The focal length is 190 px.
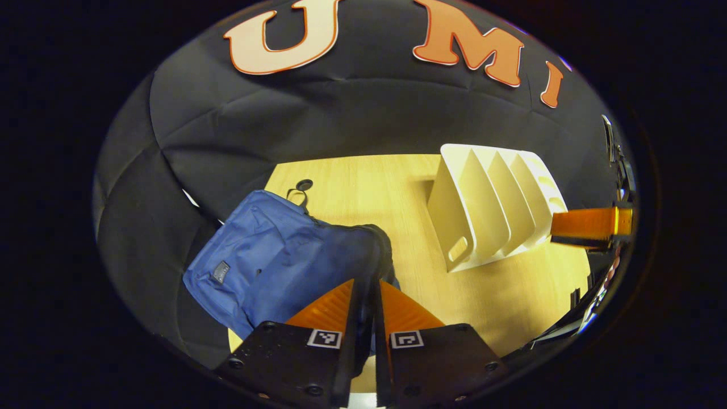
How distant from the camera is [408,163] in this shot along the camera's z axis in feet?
1.897

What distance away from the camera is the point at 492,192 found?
0.975 feet

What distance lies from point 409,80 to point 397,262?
50.0cm

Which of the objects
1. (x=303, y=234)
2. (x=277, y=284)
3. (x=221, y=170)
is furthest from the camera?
(x=221, y=170)

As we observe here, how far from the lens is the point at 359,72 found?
0.318 meters

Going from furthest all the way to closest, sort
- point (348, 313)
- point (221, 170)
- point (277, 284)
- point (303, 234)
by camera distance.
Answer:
point (221, 170) → point (303, 234) → point (277, 284) → point (348, 313)

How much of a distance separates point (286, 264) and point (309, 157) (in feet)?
1.493

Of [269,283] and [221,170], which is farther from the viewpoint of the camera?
[221,170]

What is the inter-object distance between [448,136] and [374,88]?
0.974ft

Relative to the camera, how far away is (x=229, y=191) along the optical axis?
572 mm

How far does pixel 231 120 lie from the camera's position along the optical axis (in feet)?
1.203

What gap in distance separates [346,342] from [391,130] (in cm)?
55.8

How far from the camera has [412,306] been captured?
97 millimetres

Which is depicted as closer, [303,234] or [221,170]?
[303,234]

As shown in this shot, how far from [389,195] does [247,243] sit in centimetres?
38.3

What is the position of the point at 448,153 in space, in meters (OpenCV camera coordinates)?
(0.189, -0.137, 0.346)

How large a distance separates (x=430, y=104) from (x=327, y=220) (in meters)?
0.458

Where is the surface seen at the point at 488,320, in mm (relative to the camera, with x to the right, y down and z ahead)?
(291, 292, 261)

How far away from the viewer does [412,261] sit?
382 mm

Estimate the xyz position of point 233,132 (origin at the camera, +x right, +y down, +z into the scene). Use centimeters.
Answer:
(-39.3, -26.5, 40.5)

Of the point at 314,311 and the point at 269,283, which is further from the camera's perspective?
the point at 269,283

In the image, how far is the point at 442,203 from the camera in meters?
0.374

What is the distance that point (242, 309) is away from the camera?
0.215 metres
